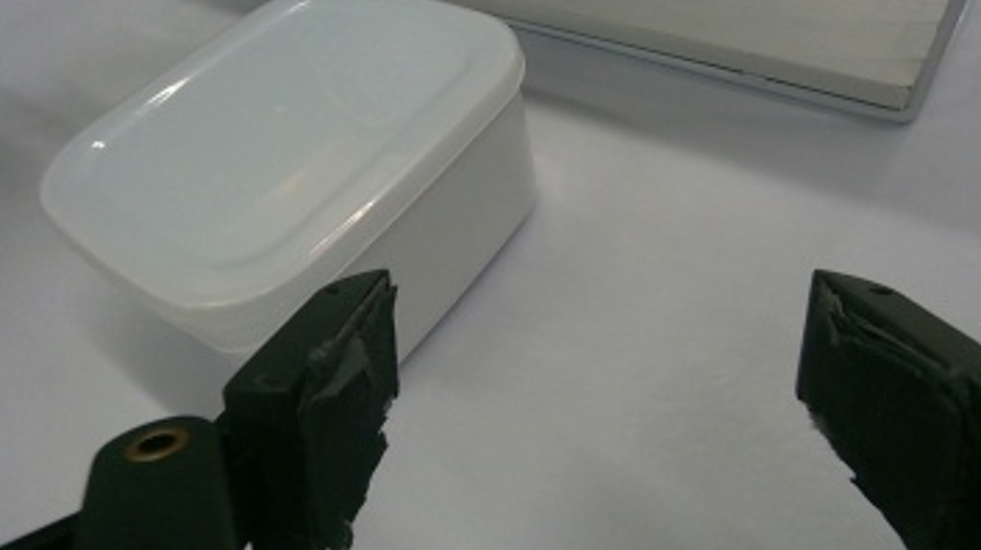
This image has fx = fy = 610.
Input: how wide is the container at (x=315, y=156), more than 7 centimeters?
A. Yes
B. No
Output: A. Yes
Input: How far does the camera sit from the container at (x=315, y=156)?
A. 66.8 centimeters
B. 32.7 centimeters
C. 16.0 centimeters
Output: C. 16.0 centimeters
